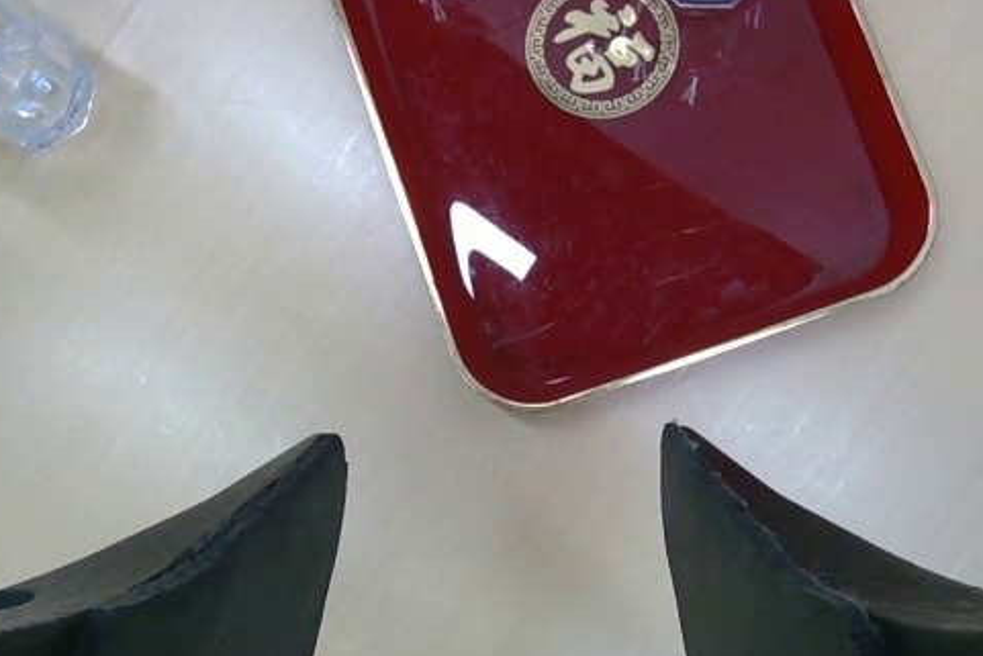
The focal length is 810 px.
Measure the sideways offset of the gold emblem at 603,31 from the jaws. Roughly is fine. It comes to 3 cm to the right.
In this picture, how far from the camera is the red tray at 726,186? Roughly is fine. Somewhere near 28 cm.
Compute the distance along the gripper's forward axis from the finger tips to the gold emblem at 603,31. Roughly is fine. The gold emblem at 603,31 is 19 cm ahead.
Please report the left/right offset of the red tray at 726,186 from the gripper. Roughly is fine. Just about 8 cm to the right.
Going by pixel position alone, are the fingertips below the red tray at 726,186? Yes.
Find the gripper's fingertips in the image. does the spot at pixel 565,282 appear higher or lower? The spot at pixel 565,282 is higher in the image.
